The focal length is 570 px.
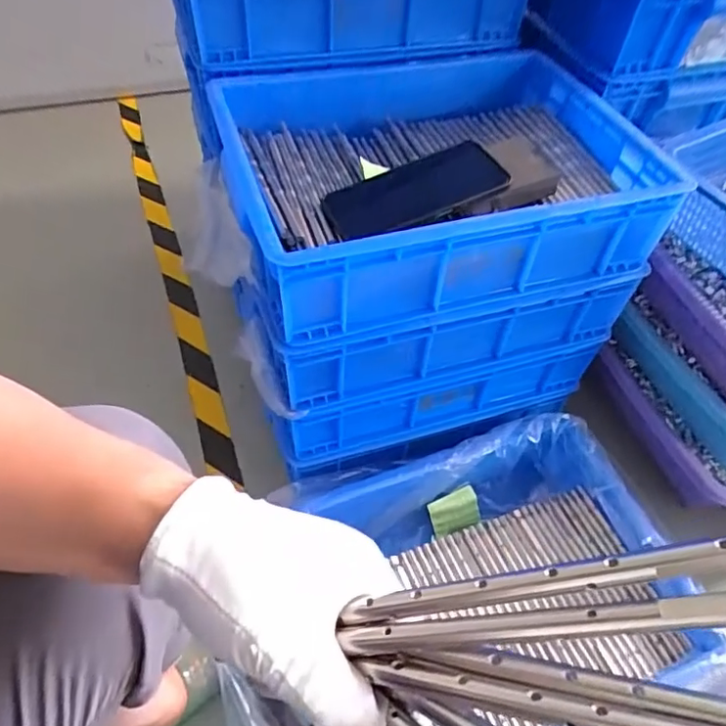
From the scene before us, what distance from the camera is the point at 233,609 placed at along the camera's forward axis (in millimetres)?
197

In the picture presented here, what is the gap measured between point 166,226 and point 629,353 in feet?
2.876

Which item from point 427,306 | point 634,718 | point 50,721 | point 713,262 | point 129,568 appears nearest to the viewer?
point 634,718

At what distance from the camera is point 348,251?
44.2 cm

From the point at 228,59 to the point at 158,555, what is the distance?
1.988ft

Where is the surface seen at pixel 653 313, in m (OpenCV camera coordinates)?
(0.377, -0.064, 0.741)

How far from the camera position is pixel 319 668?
195 millimetres

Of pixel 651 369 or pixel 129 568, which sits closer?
pixel 129 568

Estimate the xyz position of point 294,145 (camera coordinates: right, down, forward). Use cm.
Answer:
(-7.0, -22.4, 58.6)

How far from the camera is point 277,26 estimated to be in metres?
0.619

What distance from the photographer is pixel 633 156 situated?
0.573 meters

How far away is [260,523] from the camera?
0.226 meters

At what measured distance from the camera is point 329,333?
52.5cm

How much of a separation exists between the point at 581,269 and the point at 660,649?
406 mm

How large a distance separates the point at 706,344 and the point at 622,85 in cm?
31.8

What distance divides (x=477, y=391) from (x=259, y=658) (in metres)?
0.552

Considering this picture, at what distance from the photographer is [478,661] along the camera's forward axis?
0.637 ft

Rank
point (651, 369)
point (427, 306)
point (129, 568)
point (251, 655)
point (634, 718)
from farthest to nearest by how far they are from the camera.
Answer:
1. point (651, 369)
2. point (427, 306)
3. point (129, 568)
4. point (251, 655)
5. point (634, 718)

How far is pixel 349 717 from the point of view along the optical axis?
0.196m

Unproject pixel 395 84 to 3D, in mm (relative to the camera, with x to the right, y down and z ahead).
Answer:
(40, -339, 693)

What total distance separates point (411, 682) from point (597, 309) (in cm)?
52.4

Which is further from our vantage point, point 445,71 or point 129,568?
point 445,71

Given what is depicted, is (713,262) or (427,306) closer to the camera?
(427,306)
